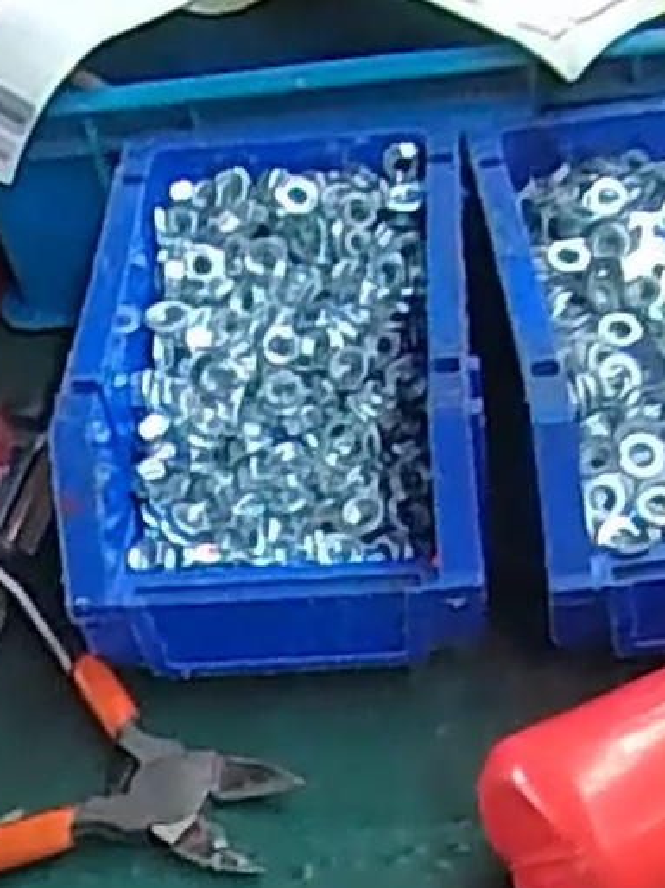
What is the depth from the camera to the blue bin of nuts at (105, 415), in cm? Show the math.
Edge pixels: (267, 133), (267, 671)
Physical size across the line of sight ≈ 15.0 cm
Apparent size = 671 − 133 = 538 px
Focal length ≈ 1360 px
Depth = focal length × physical size ÷ apparent size = 1360 × 15.0 ÷ 538 = 37.9 cm
